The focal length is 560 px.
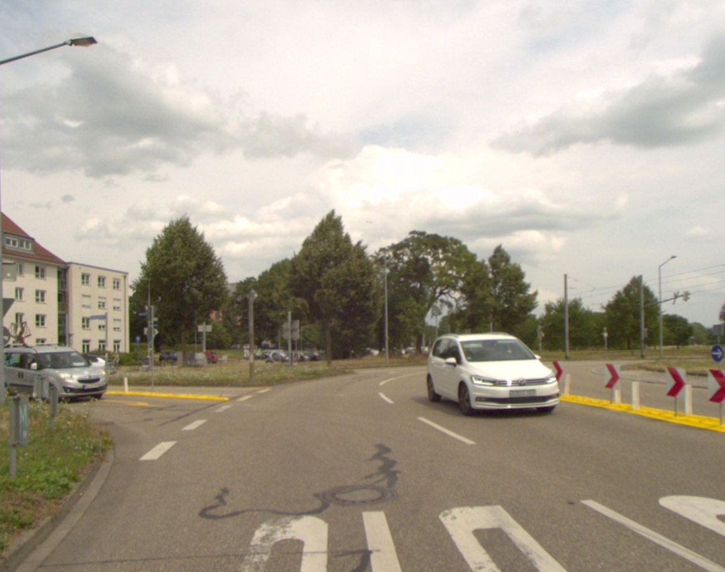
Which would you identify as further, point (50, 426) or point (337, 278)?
point (337, 278)

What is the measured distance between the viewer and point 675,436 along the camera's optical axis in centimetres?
840

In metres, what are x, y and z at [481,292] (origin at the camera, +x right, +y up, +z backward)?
(10.88, -0.79, -52.75)

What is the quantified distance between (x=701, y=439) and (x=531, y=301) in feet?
156

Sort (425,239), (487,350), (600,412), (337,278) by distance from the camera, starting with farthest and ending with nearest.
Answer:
(425,239), (337,278), (487,350), (600,412)

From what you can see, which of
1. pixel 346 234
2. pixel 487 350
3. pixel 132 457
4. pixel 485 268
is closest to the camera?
pixel 132 457

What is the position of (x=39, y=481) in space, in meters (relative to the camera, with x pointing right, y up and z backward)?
(-3.69, -2.22, -6.04)

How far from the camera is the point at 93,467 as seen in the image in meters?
7.13

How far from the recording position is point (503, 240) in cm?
5713

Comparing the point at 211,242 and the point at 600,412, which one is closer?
the point at 600,412

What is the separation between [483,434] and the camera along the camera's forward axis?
8.88 meters

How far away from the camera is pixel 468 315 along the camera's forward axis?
55008mm

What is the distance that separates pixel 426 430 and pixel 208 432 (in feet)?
14.3

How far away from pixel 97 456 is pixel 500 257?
51.2m

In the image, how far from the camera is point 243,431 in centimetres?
1078

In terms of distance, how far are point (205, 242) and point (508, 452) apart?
39.3 metres

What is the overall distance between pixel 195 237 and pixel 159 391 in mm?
23535

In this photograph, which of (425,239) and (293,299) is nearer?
(293,299)

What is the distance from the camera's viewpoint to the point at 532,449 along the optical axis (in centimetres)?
764

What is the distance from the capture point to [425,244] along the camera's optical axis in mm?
62792

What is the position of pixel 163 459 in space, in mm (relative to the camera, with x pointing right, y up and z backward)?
(-3028, -2612, -8106)

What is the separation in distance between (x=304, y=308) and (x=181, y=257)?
9.85 m

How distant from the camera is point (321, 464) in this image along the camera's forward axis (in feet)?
24.3
